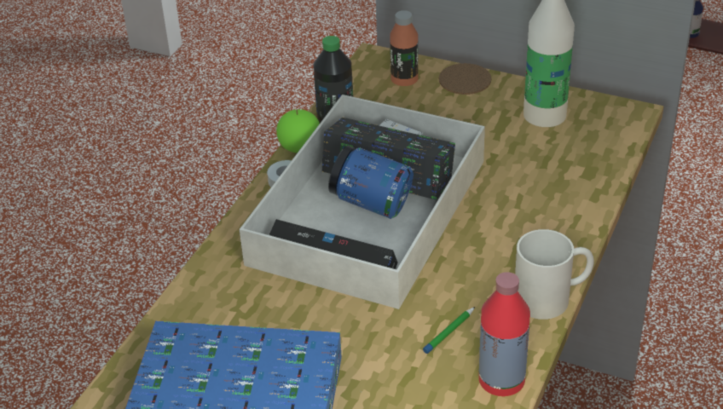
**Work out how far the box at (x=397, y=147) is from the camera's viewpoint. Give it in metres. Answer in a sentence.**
The range from the camera to the box at (x=397, y=147) is 2.0m.

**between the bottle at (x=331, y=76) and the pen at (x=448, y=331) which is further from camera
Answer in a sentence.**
Out of the bottle at (x=331, y=76) and the pen at (x=448, y=331), the one further from the camera is the bottle.

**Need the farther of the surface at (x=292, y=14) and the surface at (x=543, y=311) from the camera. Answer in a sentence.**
Depth comparison of the surface at (x=292, y=14) and the surface at (x=543, y=311): the farther is the surface at (x=292, y=14).

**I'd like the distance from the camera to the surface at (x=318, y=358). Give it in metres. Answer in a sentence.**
The surface at (x=318, y=358) appears at a camera distance of 1.7m.

